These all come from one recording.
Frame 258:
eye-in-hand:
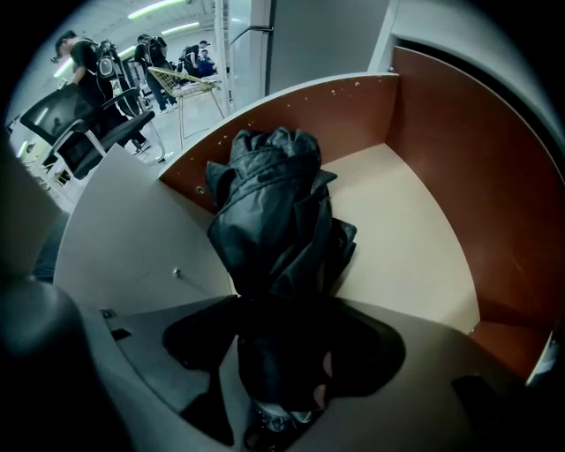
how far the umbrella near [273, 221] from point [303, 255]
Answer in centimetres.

2.8 centimetres

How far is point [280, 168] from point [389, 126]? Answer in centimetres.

16.4 centimetres

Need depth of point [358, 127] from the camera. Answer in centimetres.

11.3 centimetres

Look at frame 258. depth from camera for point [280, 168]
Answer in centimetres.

9.0 centimetres

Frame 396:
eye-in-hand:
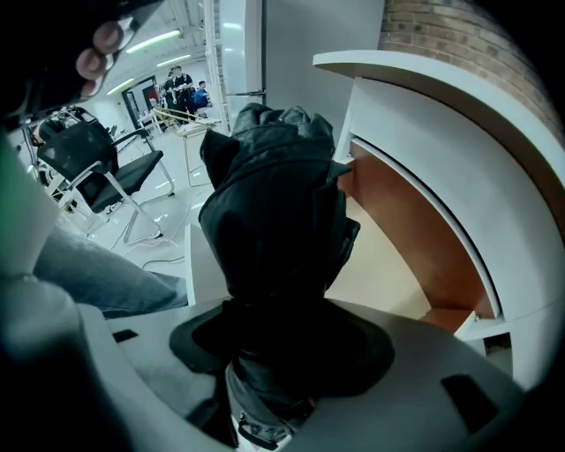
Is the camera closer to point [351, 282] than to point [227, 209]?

No

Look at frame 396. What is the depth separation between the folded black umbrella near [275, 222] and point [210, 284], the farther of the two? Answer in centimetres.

8.3 centimetres

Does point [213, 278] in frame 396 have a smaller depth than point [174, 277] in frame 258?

No

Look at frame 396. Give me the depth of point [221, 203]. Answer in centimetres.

6.8 centimetres

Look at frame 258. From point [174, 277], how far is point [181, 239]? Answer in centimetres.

3.8 centimetres

